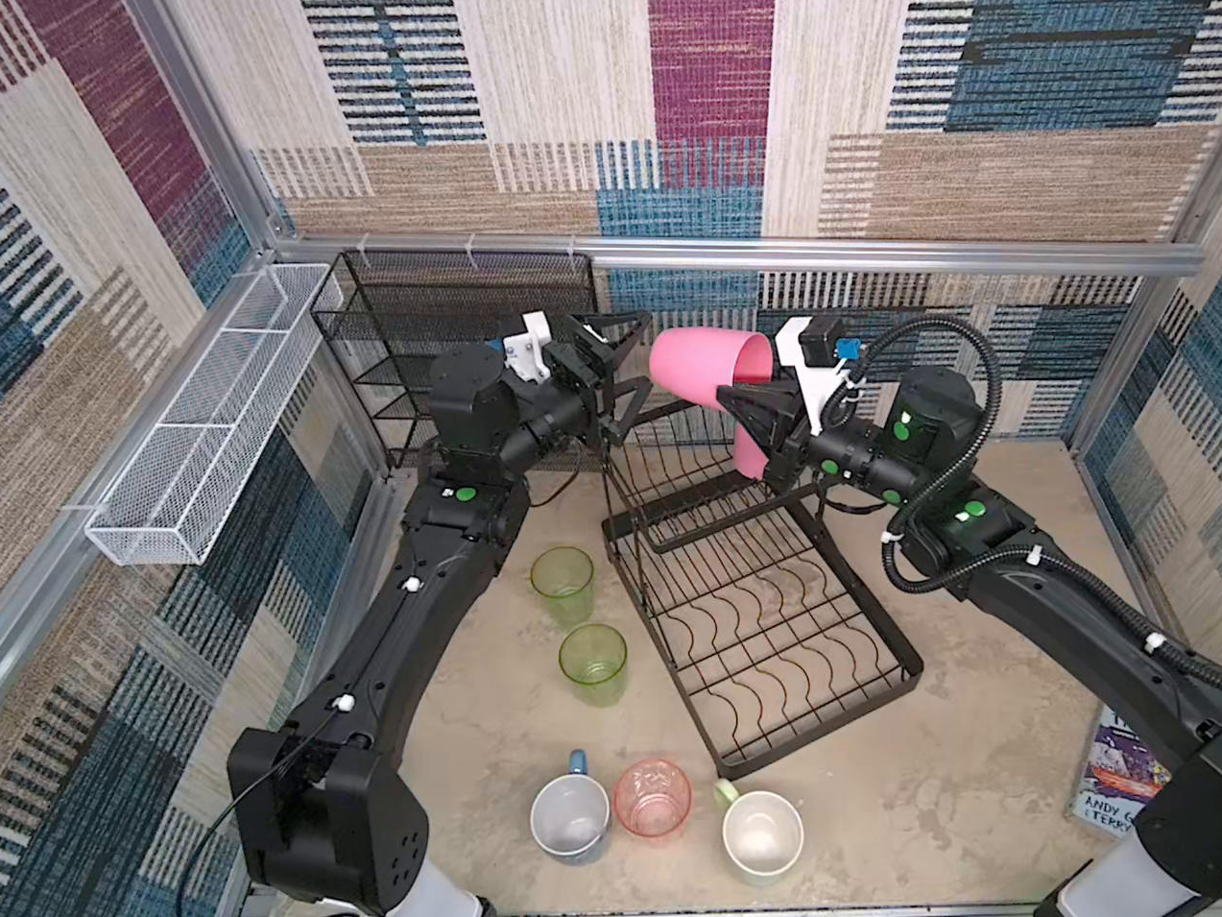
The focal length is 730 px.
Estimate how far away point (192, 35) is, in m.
0.777
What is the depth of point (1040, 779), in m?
0.883
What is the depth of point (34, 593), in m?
0.586
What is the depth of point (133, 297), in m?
0.736
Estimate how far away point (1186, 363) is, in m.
0.994
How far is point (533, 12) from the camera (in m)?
0.762
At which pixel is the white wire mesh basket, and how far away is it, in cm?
(190, 460), 75.1 cm
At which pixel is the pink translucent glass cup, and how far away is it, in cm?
(653, 796), 86.2 cm
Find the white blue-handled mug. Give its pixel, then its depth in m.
(569, 812), 0.829 m
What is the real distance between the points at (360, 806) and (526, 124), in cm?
76.3
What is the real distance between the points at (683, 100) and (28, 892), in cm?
98.7
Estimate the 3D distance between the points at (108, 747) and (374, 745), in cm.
45.4
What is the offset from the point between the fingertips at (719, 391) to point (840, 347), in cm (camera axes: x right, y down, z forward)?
9.1, -1.4, -11.1
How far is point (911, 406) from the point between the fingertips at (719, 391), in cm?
19.7
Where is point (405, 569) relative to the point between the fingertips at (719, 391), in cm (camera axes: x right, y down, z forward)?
-23.2, 15.5, -14.0
